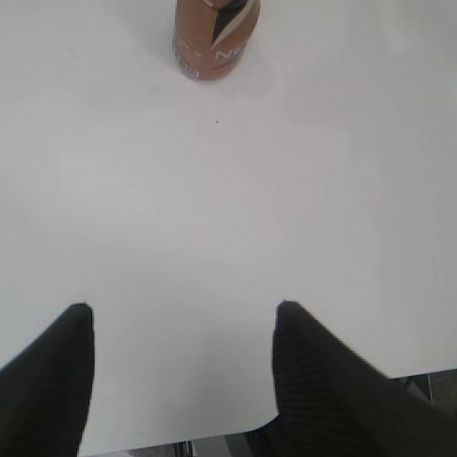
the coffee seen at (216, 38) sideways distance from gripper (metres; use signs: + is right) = +0.023
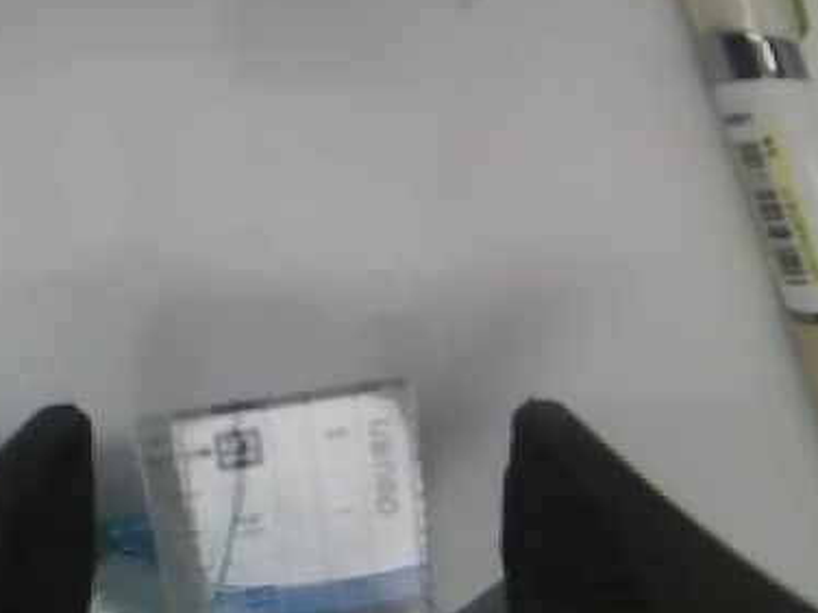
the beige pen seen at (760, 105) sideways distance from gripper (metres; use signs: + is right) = +0.058
